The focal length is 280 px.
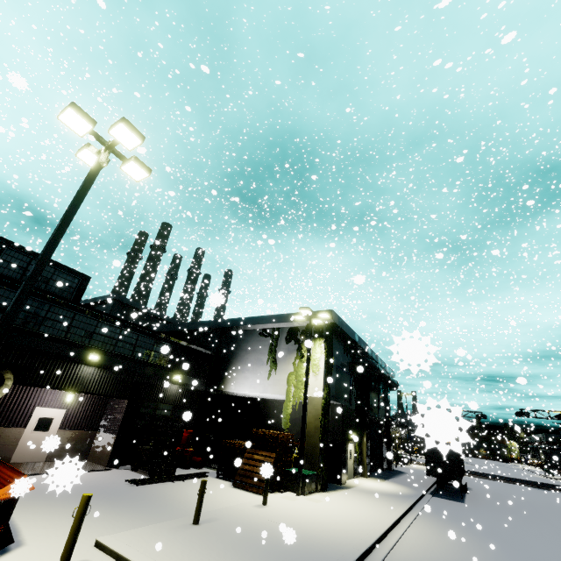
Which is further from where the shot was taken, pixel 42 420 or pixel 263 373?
pixel 263 373

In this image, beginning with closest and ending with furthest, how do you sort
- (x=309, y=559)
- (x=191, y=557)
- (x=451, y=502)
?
(x=191, y=557) < (x=309, y=559) < (x=451, y=502)

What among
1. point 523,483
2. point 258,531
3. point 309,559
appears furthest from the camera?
point 523,483

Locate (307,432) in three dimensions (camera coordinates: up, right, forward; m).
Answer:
(-9.35, 1.64, 17.25)

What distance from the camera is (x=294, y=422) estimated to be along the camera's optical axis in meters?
22.4

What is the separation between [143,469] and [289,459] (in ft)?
26.5

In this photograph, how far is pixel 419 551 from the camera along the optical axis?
9953 millimetres

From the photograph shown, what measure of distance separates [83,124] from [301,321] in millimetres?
16272

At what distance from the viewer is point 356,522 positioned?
37.0 ft

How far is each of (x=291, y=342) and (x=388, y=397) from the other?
786 inches

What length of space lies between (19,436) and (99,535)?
33.2 ft

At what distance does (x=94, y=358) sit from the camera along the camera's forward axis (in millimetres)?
15344

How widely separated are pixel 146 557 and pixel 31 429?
12446mm

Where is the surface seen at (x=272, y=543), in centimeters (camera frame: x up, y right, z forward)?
(-778, -25, 829)

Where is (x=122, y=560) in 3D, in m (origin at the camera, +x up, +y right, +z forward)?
(-6.55, -3.70, 6.56)

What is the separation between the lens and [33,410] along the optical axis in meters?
14.5

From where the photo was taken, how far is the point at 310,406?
58.6 ft

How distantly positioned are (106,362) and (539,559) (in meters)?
21.4

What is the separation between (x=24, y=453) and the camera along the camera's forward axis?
14070 mm

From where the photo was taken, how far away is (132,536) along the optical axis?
763 cm

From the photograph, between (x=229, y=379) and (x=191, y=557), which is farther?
(x=229, y=379)

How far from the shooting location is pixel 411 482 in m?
23.9

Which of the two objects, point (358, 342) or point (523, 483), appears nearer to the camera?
point (358, 342)
